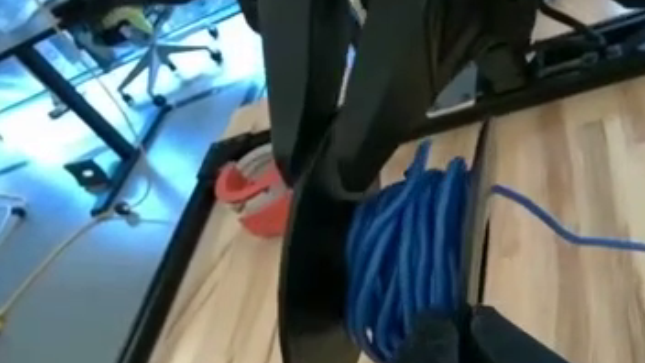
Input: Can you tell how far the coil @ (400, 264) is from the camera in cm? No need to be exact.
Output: 12 cm
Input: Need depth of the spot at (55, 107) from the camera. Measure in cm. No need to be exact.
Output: 432 cm
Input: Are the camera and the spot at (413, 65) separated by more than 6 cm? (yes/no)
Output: Yes
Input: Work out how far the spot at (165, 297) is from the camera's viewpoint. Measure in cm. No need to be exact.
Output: 63 cm
